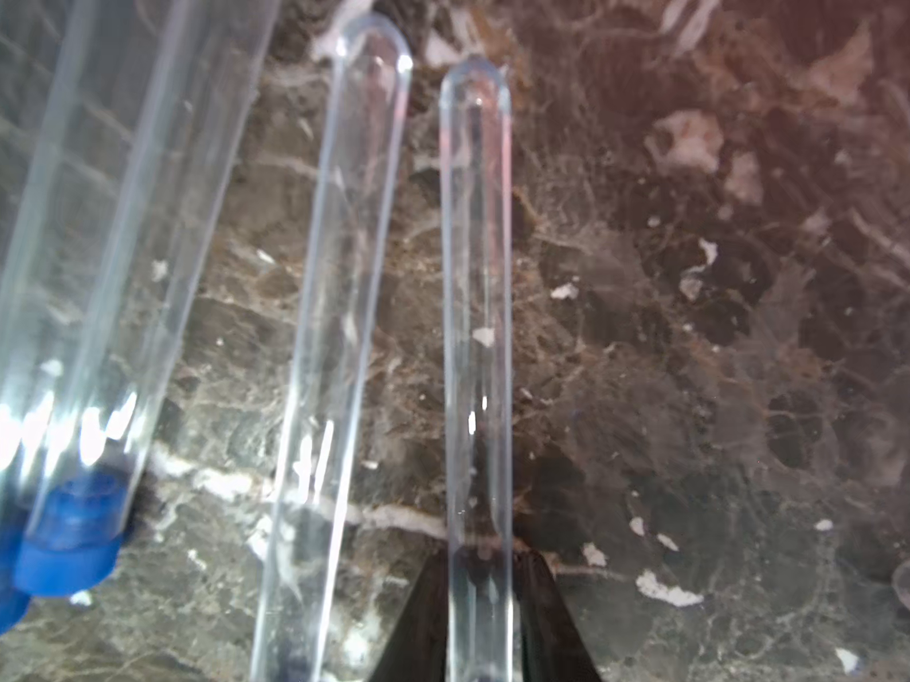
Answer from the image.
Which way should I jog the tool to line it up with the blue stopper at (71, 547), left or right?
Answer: left
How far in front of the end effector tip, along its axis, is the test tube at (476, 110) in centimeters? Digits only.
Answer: 3.0
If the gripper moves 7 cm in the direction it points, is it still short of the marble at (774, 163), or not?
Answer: No.
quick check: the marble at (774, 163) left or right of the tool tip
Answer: right
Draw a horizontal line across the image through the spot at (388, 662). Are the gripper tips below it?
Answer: No.
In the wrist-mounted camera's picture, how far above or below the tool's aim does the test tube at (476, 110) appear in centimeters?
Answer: 9.4 up
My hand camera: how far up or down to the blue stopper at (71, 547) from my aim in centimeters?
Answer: 2.0 up
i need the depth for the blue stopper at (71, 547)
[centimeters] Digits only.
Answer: 7.8
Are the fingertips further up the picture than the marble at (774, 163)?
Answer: No.
